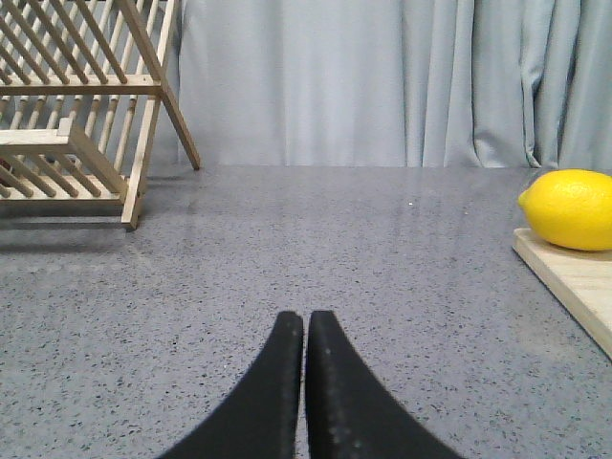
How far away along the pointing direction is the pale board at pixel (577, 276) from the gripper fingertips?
About 198 mm.
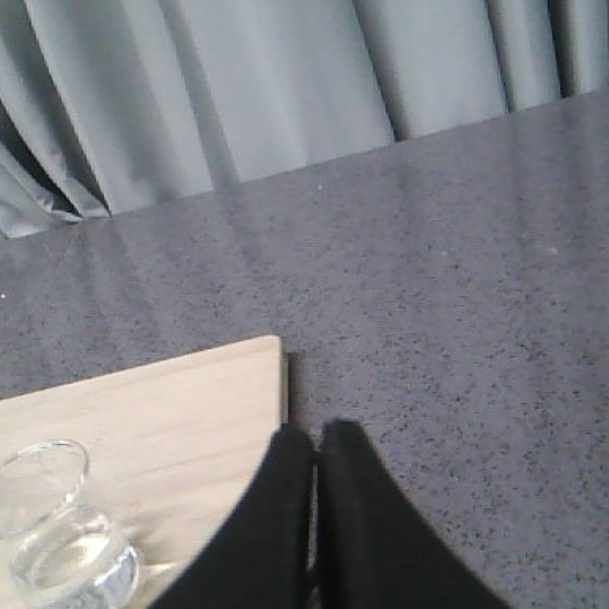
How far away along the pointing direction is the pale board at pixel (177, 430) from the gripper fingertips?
About 248 mm.
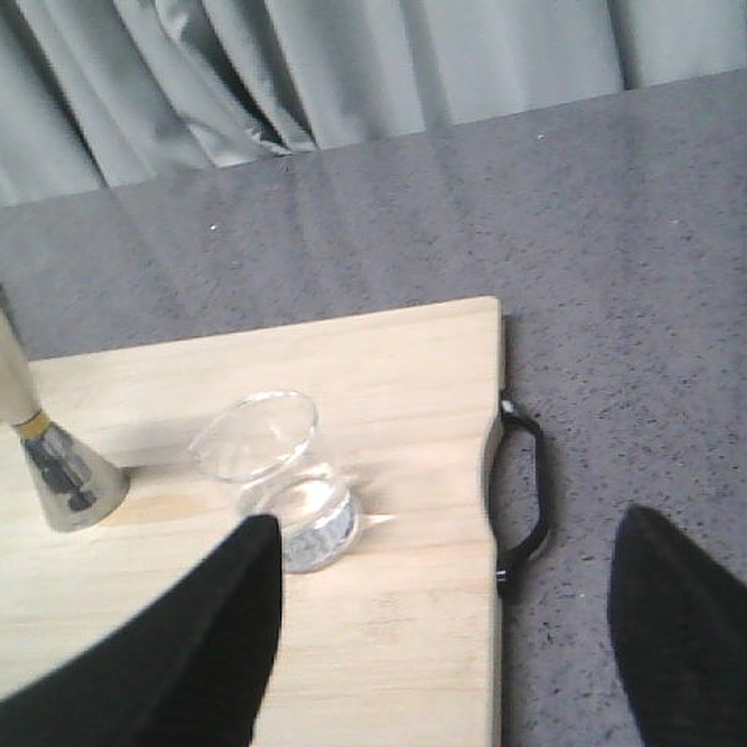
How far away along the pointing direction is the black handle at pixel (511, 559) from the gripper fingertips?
About 151 mm.
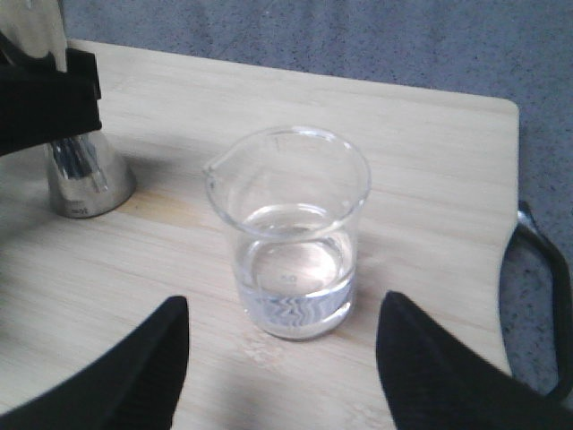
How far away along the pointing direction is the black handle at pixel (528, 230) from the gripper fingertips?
About 79 mm.
